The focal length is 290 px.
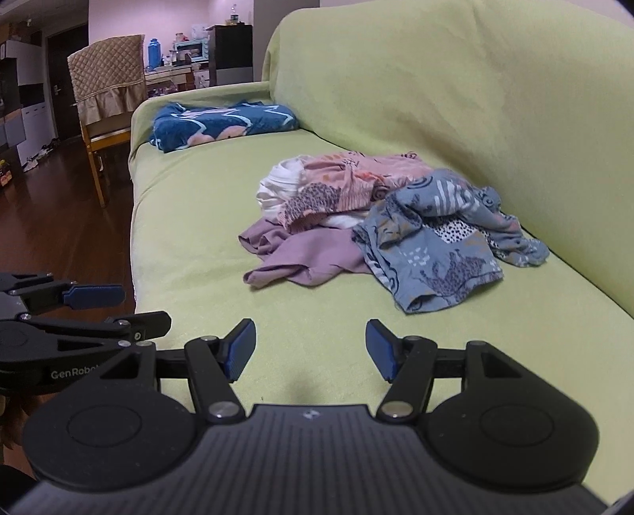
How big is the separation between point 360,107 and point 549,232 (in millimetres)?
541

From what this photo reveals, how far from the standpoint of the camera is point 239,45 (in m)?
1.823

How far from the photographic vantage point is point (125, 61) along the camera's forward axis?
108.4 cm

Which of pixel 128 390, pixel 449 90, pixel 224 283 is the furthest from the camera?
pixel 449 90

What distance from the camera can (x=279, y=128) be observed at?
104.8 centimetres

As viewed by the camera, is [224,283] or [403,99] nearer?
[224,283]

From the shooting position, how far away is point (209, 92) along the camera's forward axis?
1174 mm

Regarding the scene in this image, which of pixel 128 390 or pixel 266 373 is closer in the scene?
pixel 128 390

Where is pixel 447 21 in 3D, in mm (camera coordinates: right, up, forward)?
(277, 469, 408)

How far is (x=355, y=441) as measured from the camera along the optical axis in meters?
0.047

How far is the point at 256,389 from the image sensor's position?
0.215m

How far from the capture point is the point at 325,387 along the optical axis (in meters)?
0.218

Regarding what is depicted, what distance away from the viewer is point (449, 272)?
0.289m

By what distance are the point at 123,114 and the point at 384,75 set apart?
4.571 feet

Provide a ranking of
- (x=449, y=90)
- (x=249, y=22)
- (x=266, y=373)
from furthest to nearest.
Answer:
(x=249, y=22)
(x=449, y=90)
(x=266, y=373)

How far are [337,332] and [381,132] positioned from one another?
564 mm

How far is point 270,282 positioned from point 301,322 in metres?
0.064

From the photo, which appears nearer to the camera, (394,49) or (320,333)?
(320,333)

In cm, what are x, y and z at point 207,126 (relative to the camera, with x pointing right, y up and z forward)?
(-38.0, 47.2, 97.5)

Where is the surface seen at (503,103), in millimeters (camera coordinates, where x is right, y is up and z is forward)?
(337, 262, 384)

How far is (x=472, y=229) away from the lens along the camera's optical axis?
0.317 m

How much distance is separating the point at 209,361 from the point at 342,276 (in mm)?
249

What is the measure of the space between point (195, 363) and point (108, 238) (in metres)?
1.585
